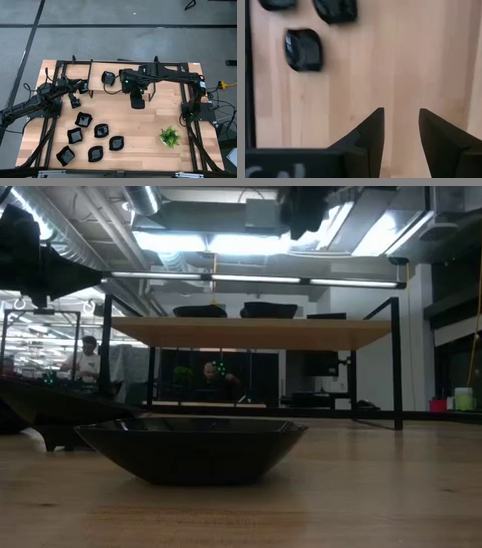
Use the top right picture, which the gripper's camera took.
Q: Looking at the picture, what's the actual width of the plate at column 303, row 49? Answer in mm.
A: 75 millimetres
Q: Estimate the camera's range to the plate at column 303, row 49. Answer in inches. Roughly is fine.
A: It's 13 inches away.
